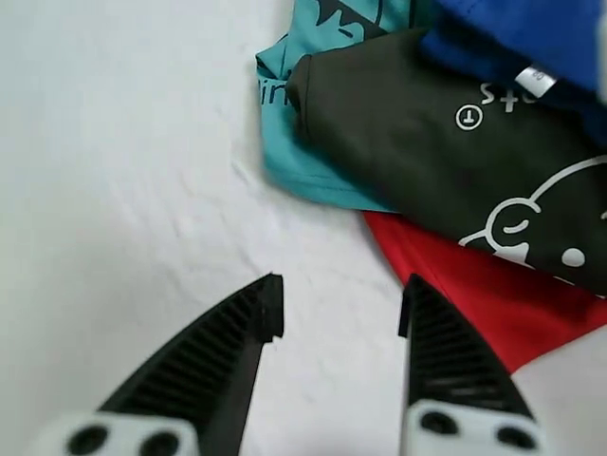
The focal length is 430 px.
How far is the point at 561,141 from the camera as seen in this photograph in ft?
0.662

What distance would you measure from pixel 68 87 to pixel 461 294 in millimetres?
314

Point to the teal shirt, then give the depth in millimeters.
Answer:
(293, 161), 255 millimeters

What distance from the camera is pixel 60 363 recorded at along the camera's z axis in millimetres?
312

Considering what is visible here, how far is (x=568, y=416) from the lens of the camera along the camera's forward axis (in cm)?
23.7

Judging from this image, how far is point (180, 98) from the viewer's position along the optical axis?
304mm

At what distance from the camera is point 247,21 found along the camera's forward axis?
29.6 cm

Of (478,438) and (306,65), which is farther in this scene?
(306,65)

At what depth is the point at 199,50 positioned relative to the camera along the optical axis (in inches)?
11.91

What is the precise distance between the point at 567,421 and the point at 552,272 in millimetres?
90

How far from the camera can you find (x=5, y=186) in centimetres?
33.2

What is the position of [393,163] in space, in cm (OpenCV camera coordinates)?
(4.8, -3.4, 22.8)

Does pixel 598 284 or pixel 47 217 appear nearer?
pixel 598 284

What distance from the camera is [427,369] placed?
9.1 cm

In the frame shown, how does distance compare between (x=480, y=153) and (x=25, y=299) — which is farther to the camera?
(x=25, y=299)

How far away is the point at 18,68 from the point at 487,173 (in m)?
0.351

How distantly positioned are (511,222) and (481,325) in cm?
6.8

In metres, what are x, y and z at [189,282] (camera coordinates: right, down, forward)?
(-0.078, 0.038, 0.293)
